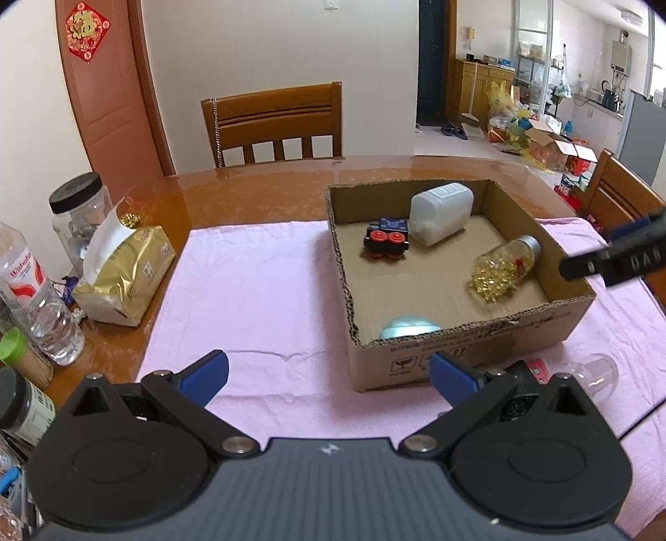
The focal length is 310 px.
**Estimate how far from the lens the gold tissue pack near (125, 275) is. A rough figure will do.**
Close to 30 cm.

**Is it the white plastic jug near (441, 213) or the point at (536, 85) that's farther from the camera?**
The point at (536, 85) is the farther one.

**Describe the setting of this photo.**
It is an indoor dining area in a home, with a kitchen visible in the background.

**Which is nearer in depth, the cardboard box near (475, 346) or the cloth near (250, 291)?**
That would be the cardboard box.

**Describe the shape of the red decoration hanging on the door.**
Diamond

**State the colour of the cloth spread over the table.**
Pale pink

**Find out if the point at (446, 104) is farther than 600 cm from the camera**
No.

